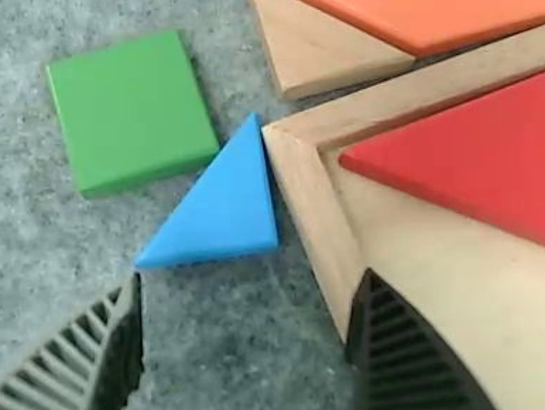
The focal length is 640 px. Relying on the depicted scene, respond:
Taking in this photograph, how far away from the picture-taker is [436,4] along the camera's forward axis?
15.8 centimetres

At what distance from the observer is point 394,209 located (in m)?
0.148

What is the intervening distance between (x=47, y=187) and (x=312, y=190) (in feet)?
0.191

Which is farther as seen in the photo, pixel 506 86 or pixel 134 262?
pixel 506 86

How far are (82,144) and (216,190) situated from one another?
0.031 metres

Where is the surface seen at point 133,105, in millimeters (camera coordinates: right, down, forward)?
(-30, -22, 139)

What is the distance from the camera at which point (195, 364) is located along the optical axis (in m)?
0.135

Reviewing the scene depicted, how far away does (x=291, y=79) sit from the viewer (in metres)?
0.147

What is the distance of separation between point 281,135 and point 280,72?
0.050 ft

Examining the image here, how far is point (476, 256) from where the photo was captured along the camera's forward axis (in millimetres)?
145

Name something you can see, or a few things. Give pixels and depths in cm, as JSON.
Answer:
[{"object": "blue triangle", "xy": [215, 207], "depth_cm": 13.1}]

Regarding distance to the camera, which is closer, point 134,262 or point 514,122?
point 134,262

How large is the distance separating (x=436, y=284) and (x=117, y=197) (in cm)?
7.1

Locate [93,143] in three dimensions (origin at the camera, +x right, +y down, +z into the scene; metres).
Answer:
(-0.038, -0.013, 0.135)

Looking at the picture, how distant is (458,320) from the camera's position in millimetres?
137

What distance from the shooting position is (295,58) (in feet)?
0.489

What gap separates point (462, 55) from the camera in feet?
0.507
